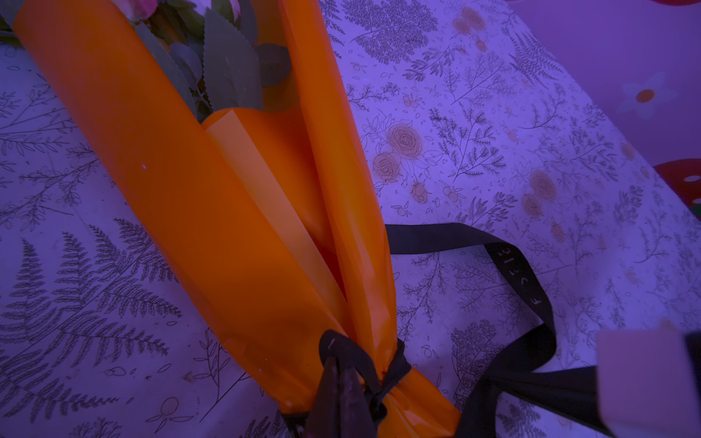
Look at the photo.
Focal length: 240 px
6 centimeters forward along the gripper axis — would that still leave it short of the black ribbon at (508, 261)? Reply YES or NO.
YES
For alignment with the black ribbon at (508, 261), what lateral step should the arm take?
16.1 centimeters to the right
